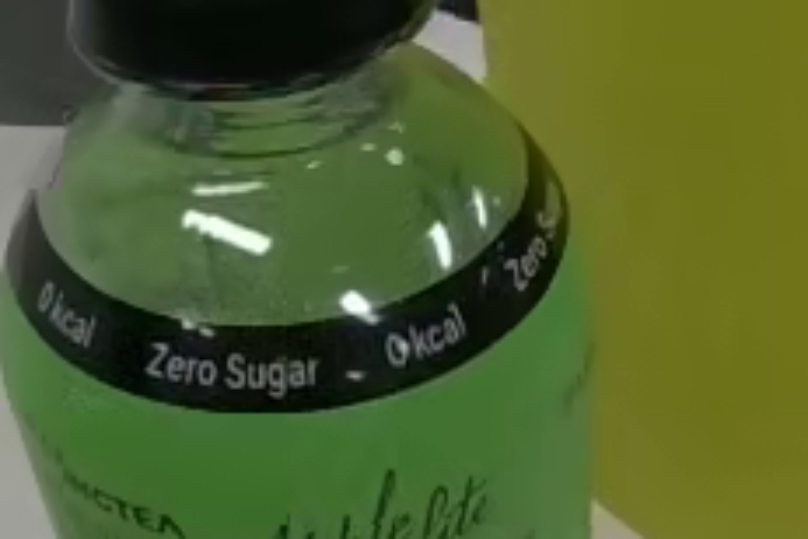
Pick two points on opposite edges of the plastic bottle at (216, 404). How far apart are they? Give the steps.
Real span ~ 5.7 cm
Opposite edges: (13, 409), (587, 397)
Span in pixels = sqrt((587 - 13)**2 + (409 - 397)**2) = 574 px
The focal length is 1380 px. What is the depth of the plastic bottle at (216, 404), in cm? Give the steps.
Distance from the camera = focal length * real span / span in pixels = 1380 * 5.7 / 574 = 13.7 cm
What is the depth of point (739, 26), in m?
0.208
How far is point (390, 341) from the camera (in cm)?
12.2
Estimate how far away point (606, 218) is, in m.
0.259
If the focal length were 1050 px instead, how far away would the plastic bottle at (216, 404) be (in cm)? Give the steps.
Distance from the camera = focal length * real span / span in pixels = 1050 * 5.7 / 574 = 10.4 cm
